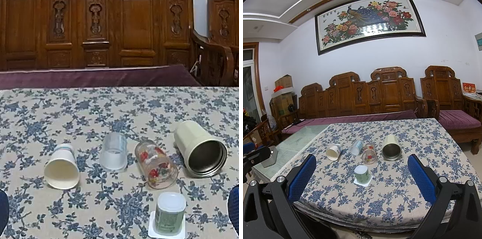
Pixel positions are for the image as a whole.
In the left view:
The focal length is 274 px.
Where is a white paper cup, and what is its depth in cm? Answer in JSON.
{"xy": [62, 167], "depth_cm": 50.8}
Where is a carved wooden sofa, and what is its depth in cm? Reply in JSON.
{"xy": [49, 40], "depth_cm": 158.0}
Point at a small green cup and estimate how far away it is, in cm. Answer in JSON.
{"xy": [170, 214], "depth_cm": 39.7}
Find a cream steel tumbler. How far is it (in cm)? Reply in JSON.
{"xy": [200, 149], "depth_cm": 57.1}
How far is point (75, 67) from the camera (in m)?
1.616
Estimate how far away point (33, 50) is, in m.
1.587
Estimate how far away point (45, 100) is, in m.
0.900
